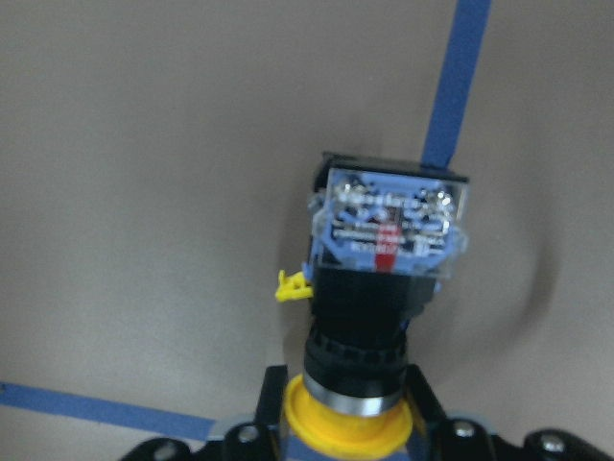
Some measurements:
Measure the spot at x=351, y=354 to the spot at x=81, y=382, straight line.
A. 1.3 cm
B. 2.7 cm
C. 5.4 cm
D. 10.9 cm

D

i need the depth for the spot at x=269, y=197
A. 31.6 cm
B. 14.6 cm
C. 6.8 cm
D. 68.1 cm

B

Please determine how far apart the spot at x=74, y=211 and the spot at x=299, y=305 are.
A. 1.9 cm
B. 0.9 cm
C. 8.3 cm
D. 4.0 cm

C

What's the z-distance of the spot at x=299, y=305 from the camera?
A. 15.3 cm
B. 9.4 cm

A

